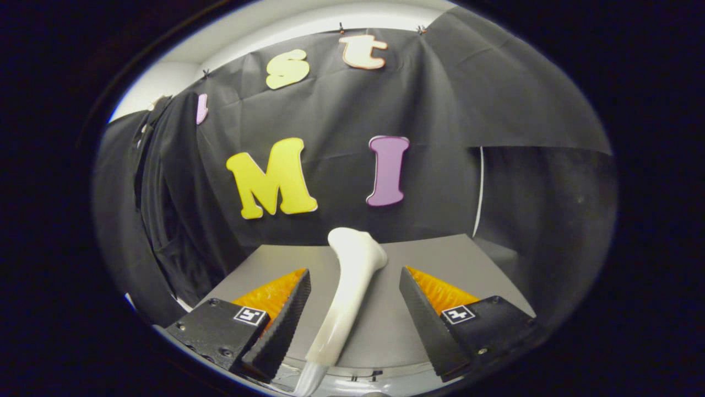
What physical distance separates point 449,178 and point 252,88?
92.7 centimetres

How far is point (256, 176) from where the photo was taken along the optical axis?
634mm

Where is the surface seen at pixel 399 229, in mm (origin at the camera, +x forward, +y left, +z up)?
(705, -169, -130)

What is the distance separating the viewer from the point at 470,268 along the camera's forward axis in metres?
0.221

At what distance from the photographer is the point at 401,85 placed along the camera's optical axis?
496mm

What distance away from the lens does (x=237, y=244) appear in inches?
13.98

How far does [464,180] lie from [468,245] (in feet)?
1.137

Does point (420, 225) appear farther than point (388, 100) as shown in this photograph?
Yes

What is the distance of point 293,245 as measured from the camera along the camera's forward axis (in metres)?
0.735

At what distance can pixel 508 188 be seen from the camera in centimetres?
37.6

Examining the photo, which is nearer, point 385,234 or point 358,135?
point 358,135

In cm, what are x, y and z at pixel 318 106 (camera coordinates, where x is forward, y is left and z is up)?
(55.1, 14.3, 39.7)

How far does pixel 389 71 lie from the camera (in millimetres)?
480

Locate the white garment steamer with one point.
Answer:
(348, 298)

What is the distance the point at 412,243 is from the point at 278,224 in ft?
1.913

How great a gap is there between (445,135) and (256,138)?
71.1 centimetres

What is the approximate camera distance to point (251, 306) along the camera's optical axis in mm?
73

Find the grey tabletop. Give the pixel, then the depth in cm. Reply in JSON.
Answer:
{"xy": [440, 259], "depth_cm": 26.6}
